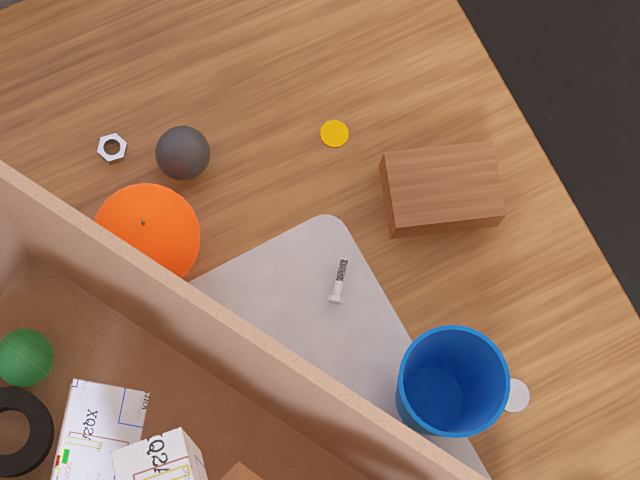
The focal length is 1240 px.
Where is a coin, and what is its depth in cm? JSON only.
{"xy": [517, 396], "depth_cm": 88.6}
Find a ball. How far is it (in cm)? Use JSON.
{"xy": [25, 357], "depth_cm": 82.5}
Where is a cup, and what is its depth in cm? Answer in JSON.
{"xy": [452, 383], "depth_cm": 88.2}
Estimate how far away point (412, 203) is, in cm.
88.6
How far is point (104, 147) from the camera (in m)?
0.907
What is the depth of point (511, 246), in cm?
91.7
